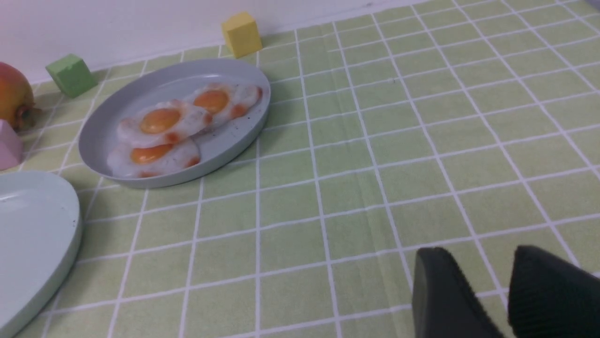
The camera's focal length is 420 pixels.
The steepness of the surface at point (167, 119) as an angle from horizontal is 12 deg.
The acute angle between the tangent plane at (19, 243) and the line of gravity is 88 deg.
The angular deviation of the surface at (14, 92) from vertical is 5 deg.
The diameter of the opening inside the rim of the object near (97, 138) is 7.0 in.
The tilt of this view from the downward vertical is 48 deg.
